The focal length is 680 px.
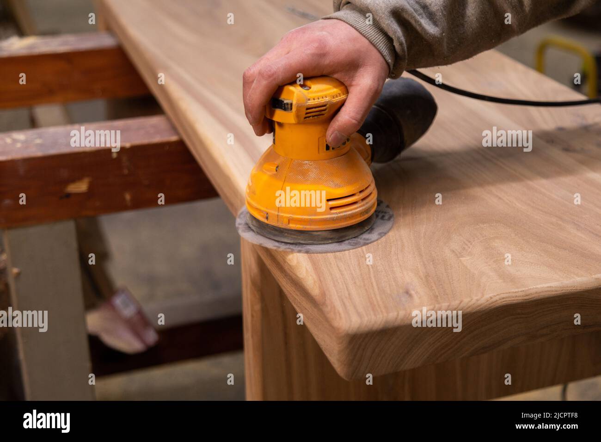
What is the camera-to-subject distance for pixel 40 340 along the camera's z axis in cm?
117

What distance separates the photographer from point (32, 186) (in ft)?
3.51

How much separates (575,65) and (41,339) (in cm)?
375

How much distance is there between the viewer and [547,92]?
118cm

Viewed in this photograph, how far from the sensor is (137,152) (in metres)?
1.10

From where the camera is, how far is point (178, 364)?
2010 millimetres

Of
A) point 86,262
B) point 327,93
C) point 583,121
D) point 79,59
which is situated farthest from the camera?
point 86,262

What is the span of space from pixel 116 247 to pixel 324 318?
2118 mm

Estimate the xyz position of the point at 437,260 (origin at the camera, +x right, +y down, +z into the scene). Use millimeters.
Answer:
(146, 42, 722)

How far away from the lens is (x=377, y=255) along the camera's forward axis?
28.9 inches

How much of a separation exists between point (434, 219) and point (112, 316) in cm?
116

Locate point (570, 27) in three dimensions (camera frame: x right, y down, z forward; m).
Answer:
(1.82, -1.31, 4.57)

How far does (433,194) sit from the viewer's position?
867 mm

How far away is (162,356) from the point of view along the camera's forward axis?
1669mm

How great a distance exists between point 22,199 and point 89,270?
0.96 metres

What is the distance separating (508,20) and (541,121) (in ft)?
0.99

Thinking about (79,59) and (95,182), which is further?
(79,59)

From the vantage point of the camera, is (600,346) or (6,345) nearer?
(600,346)

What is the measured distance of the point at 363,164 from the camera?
30.6 inches

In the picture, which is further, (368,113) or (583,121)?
(583,121)

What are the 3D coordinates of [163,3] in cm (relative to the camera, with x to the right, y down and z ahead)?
(-34, -54, 167)

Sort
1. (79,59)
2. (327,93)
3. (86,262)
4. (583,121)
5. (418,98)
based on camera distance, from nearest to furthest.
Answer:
(327,93) → (418,98) → (583,121) → (79,59) → (86,262)

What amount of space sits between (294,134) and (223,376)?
147 centimetres
